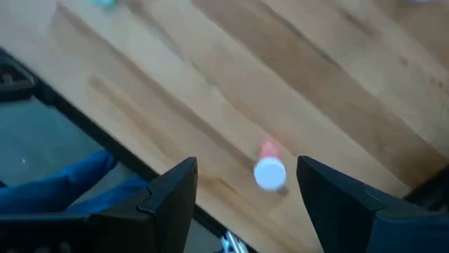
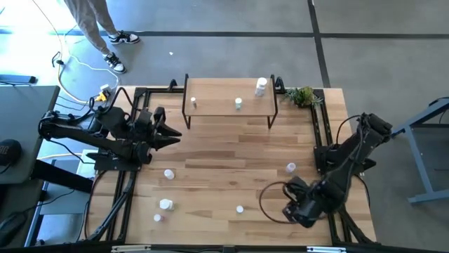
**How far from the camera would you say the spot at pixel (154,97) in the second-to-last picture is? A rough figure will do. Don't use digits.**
ten inches

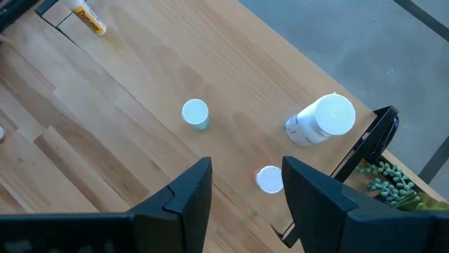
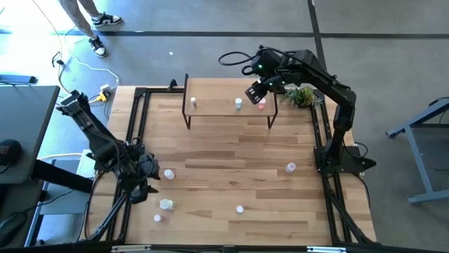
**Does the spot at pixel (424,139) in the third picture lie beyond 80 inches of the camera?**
no

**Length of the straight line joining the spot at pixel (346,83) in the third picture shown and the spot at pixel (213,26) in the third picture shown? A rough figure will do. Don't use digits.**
forty-eight inches

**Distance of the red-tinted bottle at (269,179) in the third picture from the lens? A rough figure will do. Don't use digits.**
nine inches

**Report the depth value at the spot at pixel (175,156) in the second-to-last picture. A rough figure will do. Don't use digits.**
seventeen inches

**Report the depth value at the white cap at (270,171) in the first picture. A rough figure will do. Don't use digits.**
eight inches

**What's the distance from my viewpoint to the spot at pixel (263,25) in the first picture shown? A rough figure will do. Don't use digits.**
nine inches

